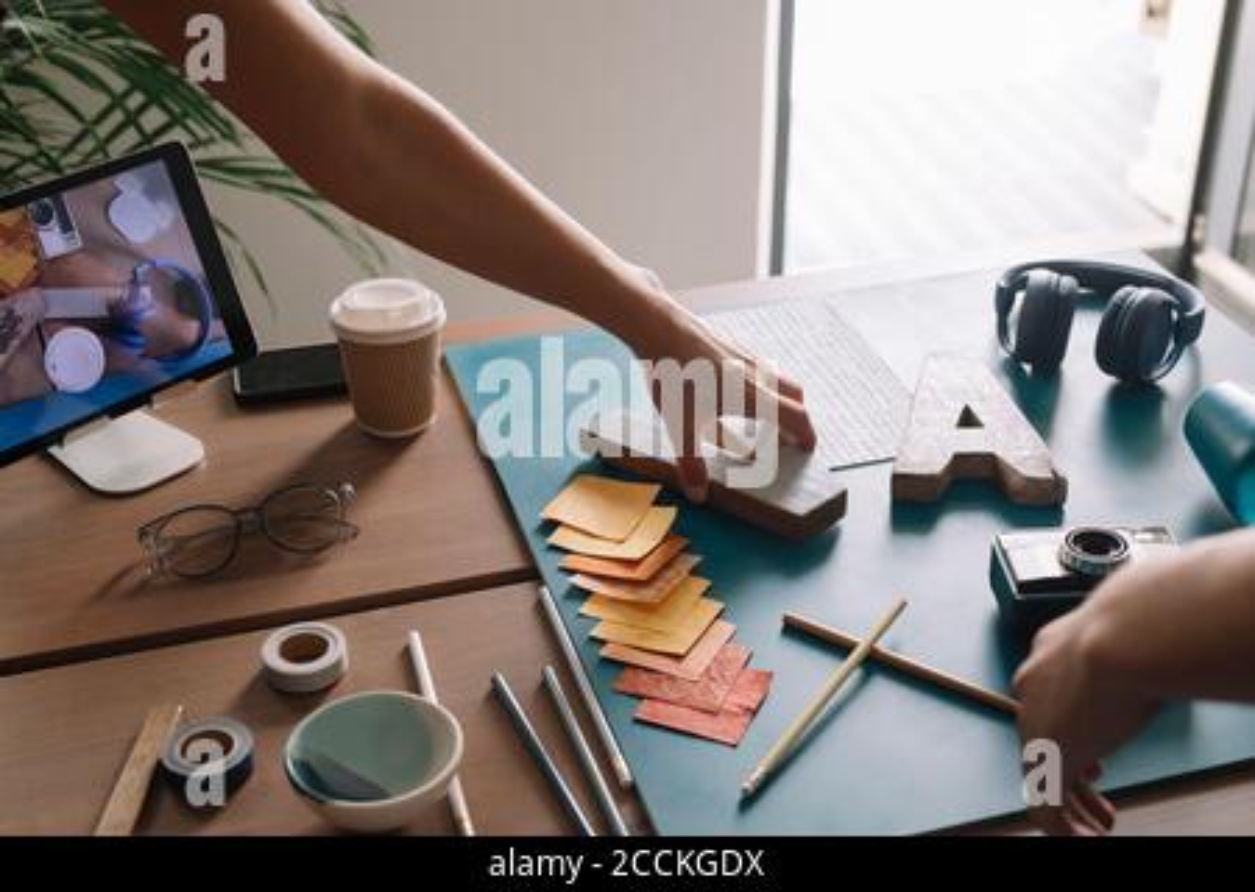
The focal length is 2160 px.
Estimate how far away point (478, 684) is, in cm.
133.6
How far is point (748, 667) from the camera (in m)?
1.34
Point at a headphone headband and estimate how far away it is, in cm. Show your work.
Position in the image: (1108, 288)
Edge pixels: (1002, 274), (1206, 305)
Apparent size = √((1206 - 1002)² + (305 - 274)²) = 206 px
Physical size ≈ 16.6 cm
Distance from the camera = focal length × physical size / apparent size = 2160 × 16.6 / 206 = 174.1 cm
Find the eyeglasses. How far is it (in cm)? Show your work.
Position in the image: (227, 525)
Edge pixels: (143, 547), (347, 508)
Apparent size = √((347 - 143)² + (547 - 508)²) = 208 px
Physical size ≈ 14.2 cm
Distance from the camera = focal length × physical size / apparent size = 2160 × 14.2 / 208 = 147.5 cm
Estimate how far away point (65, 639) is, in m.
1.38
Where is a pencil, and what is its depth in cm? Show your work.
Position in the image: (907, 664)
Edge pixels: (785, 617), (1019, 709)
Apparent size = √((1019 - 785)² + (709 - 617)²) = 251 px
Physical size ≈ 15.3 cm
Distance from the camera = focal length × physical size / apparent size = 2160 × 15.3 / 251 = 131.7 cm
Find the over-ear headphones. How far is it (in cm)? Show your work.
Position in the image: (1122, 327)
Edge pixels: (997, 305), (1200, 327)
Apparent size = √((1200 - 997)² + (327 - 305)²) = 204 px
Physical size ≈ 15.4 cm
Distance from the camera = focal length × physical size / apparent size = 2160 × 15.4 / 204 = 163.1 cm
